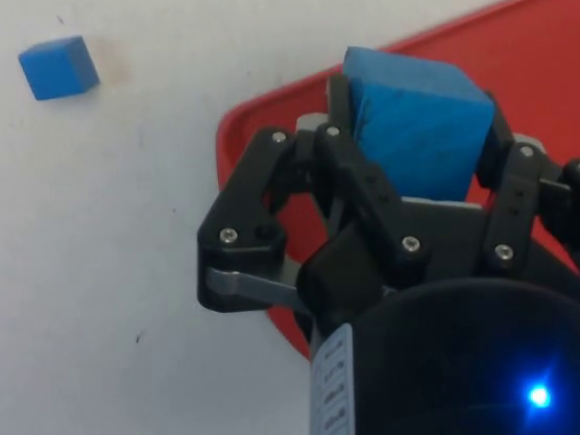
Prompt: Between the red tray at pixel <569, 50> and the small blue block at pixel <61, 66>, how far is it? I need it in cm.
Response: 29.9 cm.

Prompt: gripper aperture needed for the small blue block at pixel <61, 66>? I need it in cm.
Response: 3.9 cm.

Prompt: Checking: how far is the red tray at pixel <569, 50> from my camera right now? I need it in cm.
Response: 38.6 cm.

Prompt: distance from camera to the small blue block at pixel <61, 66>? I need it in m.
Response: 0.366 m.

